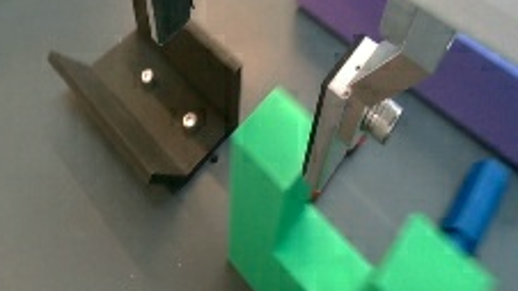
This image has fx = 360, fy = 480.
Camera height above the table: 0.220 m
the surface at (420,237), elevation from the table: 0.098 m
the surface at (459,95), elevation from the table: 0.022 m
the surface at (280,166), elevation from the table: 0.098 m
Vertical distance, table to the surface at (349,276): 0.053 m
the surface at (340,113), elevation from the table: 0.134 m
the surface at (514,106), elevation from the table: 0.037 m
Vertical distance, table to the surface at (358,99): 0.140 m
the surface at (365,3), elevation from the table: 0.037 m
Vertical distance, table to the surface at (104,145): 0.000 m
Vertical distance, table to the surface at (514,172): 0.000 m
